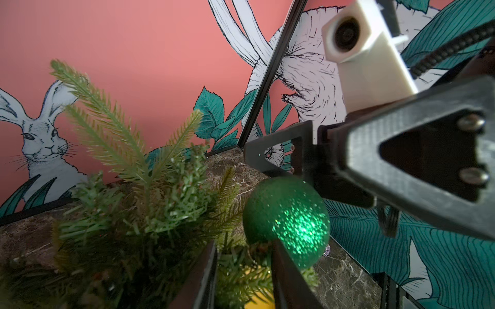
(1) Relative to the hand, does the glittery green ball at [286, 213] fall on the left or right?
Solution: right
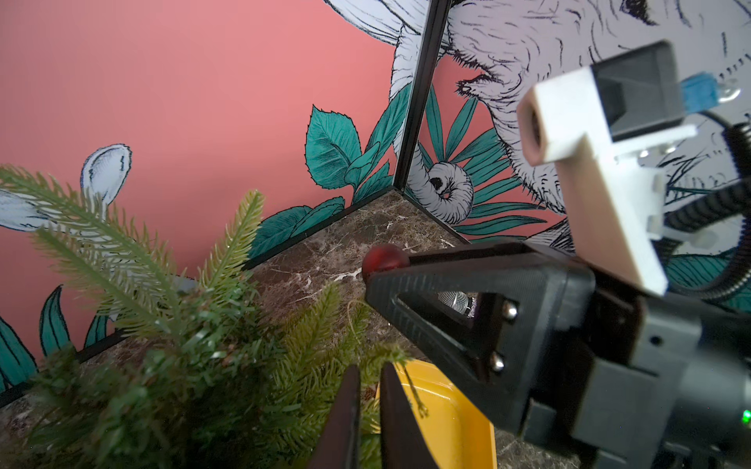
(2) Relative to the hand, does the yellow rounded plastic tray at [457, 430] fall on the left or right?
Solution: right
